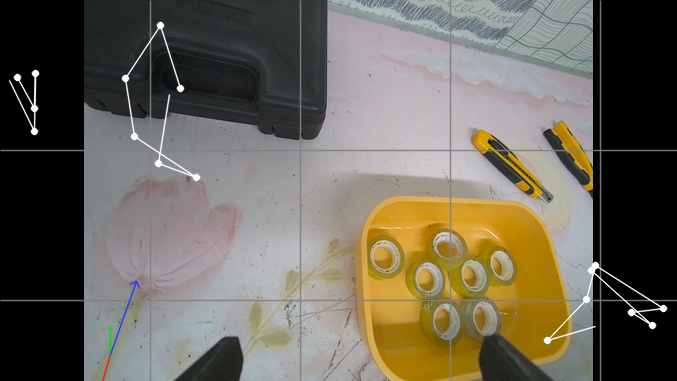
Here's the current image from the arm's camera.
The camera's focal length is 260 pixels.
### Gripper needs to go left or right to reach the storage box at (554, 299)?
right

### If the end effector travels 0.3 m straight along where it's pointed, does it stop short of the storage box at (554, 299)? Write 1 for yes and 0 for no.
0

